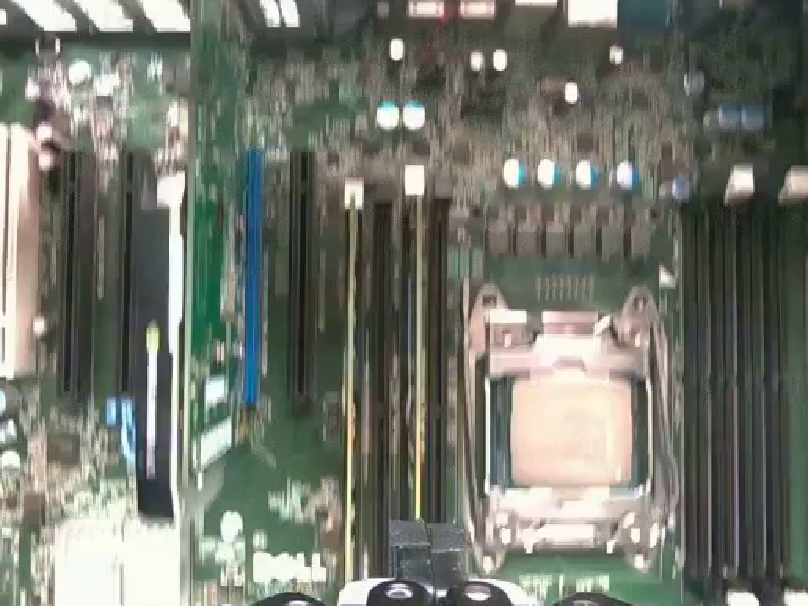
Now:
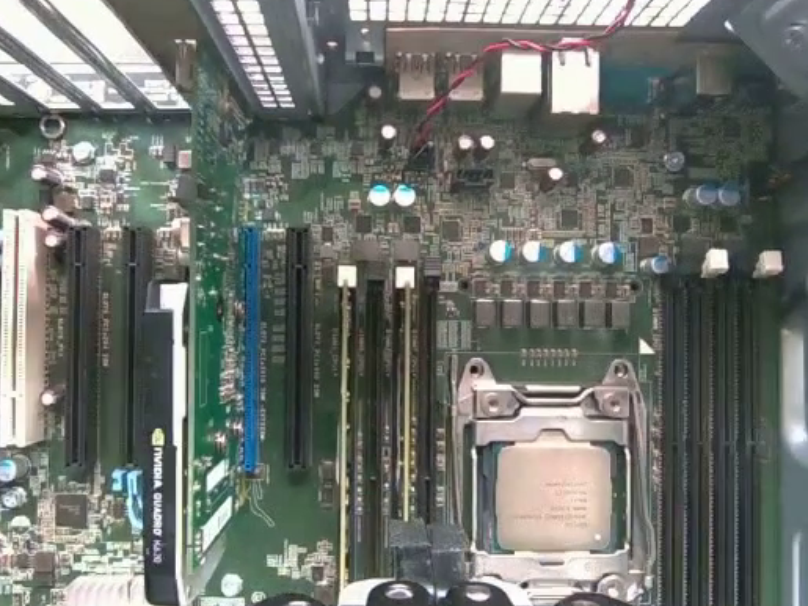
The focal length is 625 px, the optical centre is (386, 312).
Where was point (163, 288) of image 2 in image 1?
[160, 183]
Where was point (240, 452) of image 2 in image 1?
[241, 381]
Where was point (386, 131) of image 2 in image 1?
[394, 51]
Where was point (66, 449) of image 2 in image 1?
[58, 380]
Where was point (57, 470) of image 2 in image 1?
[48, 402]
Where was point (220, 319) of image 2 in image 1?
[220, 233]
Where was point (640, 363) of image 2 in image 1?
[661, 293]
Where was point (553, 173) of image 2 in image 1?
[568, 94]
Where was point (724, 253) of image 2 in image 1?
[749, 173]
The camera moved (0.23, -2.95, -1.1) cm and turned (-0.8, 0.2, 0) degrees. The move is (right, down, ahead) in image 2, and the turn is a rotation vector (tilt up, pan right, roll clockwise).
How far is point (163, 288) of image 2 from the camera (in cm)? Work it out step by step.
Same point in image 1: (160, 183)
Lens distortion: small
With the camera's turn undone = (160, 183) rotated by (0.8, -0.2, 0) degrees = (157, 174)
Disparity in y = 174 - 288 = -114 px
Pixels from centre = 174 - 312 = -138 px
Depth = (focal length * move down - pixels from centre * move ahead) / disparity = (625 * (-2.95) - (-138) * (-1.1)) / (-114) = (-1843.75 - 151.8) / (-114) = -1995.55 / (-114) = 17.5 cm
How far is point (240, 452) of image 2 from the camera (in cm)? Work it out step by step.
Same point in image 1: (241, 381)
Lens distortion: small
With the camera's turn undone = (241, 381) rotated by (0.8, -0.2, 0) degrees = (239, 372)
Disparity in y = 372 - 452 = -80 px
Pixels from centre = 372 - 312 = 60 px
Depth = (focal length * move down - pixels from centre * move ahead) / disparity = (625 * (-2.95) - 60 * (-1.1)) / (-80) = (-1843.75 - (-66)) / (-80) = -1777.75 / (-80) = 22.2 cm
